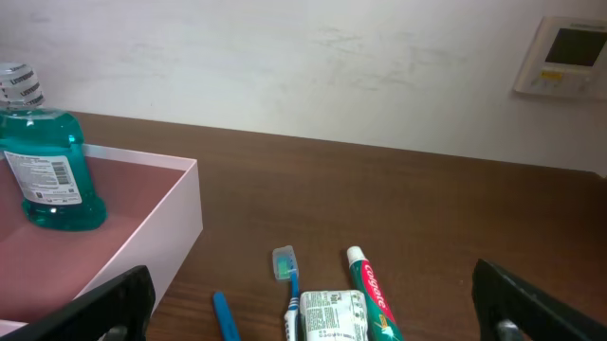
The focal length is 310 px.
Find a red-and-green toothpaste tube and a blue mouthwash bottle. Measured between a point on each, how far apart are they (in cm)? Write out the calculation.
Red-and-green toothpaste tube: at (382, 325), depth ≈ 25.3 cm
Blue mouthwash bottle: at (41, 132), depth ≈ 27.5 cm
Gap in the image plane ≈ 34.3 cm
Depth gap = 27.5 − 25.3 = 2.2 cm
Total distance = √(gap in the image plane² + depth gap²) = √(34.3² + 2.2²) = 34.4 cm
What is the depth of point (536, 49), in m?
0.50
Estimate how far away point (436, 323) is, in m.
0.28
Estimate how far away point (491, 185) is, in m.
0.53
